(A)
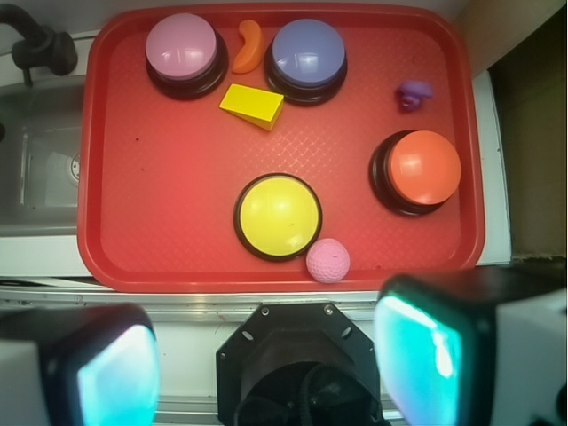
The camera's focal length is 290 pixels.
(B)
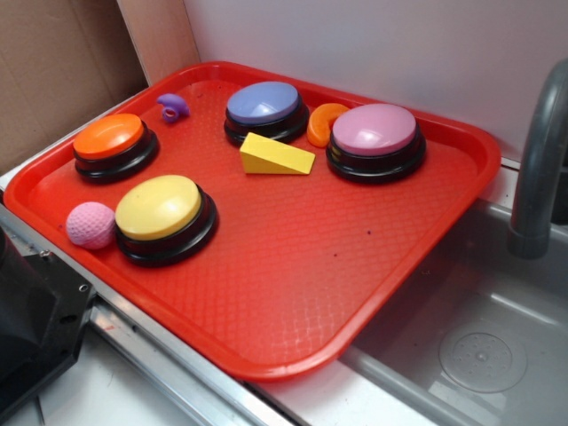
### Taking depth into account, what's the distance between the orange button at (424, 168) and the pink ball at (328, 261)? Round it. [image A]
around 12 centimeters

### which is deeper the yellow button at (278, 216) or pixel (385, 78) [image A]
pixel (385, 78)

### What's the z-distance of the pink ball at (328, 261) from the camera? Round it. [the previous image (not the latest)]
around 27 centimeters

